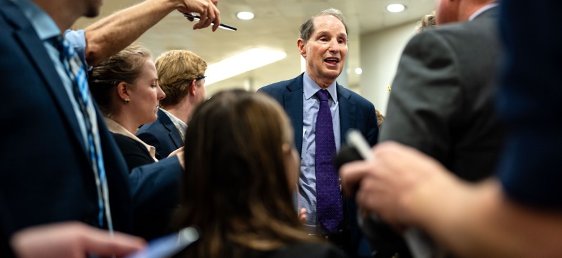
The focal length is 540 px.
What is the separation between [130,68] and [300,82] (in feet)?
3.57

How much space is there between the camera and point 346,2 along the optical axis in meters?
6.99

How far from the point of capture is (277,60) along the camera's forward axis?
1167 centimetres

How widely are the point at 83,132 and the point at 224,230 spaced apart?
498 millimetres

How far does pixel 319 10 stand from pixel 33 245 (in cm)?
681

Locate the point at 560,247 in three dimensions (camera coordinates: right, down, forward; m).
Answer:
(0.25, 0.11, 0.48)

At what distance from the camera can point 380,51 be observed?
8219 mm

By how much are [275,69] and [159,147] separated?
34.0 ft

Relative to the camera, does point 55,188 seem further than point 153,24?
No

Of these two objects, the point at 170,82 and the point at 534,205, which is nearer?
the point at 534,205

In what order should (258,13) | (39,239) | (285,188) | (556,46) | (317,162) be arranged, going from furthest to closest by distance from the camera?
1. (258,13)
2. (317,162)
3. (285,188)
4. (39,239)
5. (556,46)

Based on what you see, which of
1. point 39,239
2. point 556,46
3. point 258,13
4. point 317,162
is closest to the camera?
point 556,46

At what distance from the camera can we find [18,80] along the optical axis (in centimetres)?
115

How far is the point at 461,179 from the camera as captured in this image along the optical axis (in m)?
1.15

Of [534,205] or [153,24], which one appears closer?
[534,205]

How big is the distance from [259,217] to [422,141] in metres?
0.37

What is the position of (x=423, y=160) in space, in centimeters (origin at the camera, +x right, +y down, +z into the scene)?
(18, 4, 67)

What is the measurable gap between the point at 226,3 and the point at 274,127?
243 inches

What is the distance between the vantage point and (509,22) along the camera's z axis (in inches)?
20.6

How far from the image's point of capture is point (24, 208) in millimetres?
1101

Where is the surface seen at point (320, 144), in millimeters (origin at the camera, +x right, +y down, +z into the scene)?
(213, 83, 2889)

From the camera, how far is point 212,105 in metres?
1.15

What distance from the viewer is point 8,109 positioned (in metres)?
1.11
